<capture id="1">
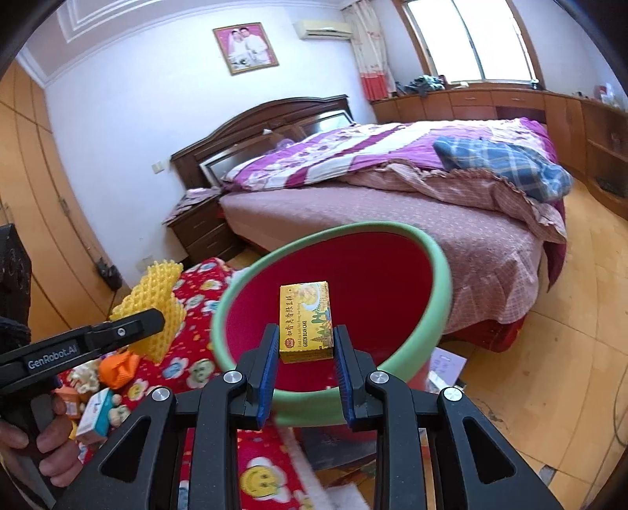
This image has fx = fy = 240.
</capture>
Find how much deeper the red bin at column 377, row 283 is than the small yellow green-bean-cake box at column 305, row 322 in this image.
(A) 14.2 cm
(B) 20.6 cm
B
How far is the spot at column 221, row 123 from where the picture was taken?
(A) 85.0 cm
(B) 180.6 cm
B
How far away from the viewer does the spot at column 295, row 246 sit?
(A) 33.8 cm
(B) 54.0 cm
A
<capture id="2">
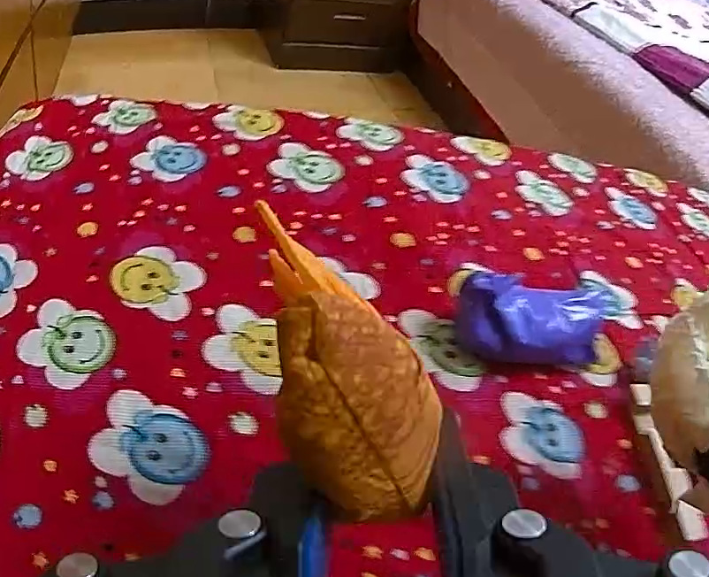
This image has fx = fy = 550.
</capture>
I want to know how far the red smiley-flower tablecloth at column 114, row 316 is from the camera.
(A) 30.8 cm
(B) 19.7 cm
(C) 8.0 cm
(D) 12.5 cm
B
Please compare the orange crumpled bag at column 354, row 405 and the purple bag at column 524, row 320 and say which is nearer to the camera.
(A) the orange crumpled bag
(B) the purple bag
A
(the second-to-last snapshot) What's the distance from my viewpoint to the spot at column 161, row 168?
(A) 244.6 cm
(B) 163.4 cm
B
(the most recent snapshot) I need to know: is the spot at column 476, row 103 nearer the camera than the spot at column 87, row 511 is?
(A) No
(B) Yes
A
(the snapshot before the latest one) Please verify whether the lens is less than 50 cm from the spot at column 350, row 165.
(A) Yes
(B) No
B
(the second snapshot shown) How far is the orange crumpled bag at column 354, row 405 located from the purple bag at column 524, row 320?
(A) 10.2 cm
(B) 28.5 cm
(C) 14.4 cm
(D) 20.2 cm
C
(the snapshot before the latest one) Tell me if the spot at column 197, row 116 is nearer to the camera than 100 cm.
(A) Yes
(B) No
B
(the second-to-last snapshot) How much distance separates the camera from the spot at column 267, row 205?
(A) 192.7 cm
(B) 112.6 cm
B
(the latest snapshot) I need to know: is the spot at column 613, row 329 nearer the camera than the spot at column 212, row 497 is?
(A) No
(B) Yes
A
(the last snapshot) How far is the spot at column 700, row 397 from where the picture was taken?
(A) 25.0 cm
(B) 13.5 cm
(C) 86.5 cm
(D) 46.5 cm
B
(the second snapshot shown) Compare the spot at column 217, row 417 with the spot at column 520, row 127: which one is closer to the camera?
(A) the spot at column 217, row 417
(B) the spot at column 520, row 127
A
